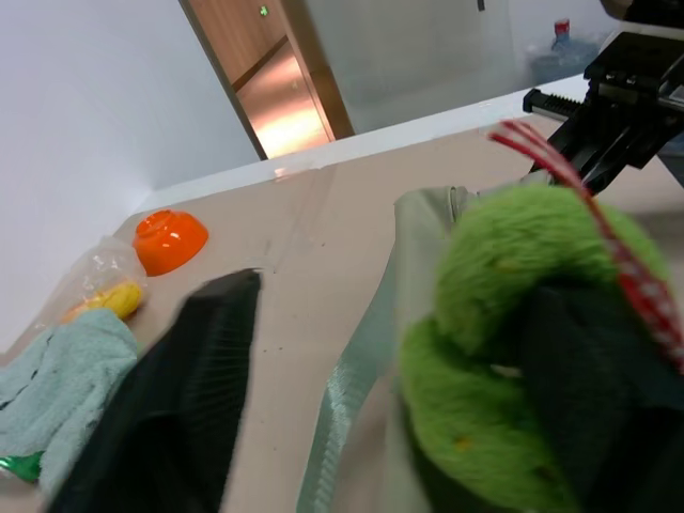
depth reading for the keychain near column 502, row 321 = 84 mm.
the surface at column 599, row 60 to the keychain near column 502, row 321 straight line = 198 mm.
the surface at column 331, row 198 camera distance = 559 mm.
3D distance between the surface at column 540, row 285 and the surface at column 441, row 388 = 29 mm.
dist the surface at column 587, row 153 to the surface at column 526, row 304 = 176 mm.
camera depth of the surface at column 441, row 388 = 89 mm.
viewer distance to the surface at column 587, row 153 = 218 mm.
